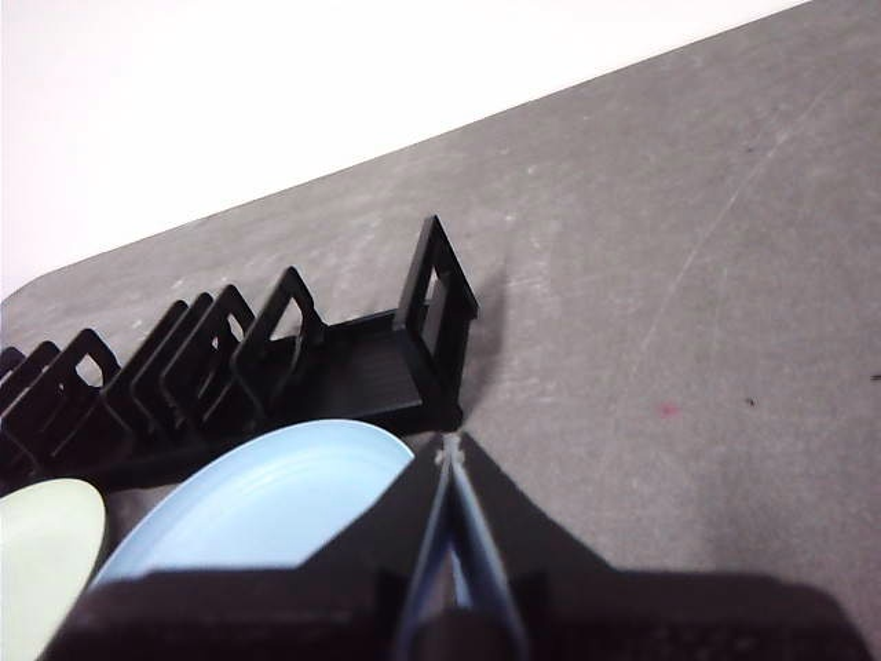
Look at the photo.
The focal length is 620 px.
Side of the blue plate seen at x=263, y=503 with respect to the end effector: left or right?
left
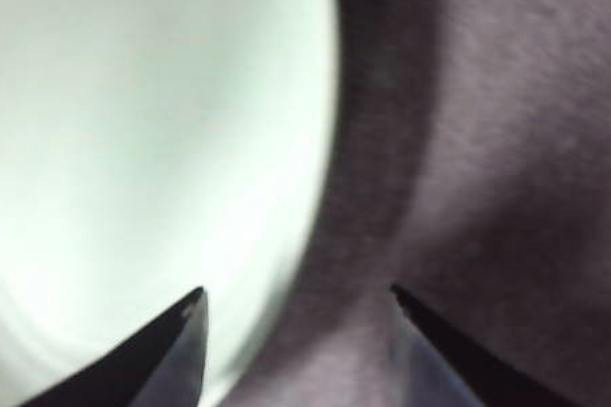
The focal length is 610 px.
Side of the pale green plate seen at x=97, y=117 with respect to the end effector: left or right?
left
